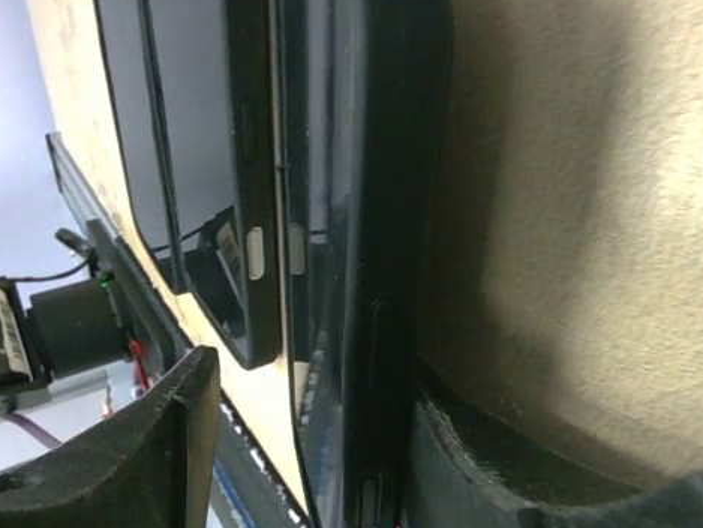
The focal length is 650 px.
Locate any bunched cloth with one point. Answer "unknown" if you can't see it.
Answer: unknown
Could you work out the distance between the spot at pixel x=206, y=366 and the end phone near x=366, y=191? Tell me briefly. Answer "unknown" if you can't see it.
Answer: Roughly 2 in.
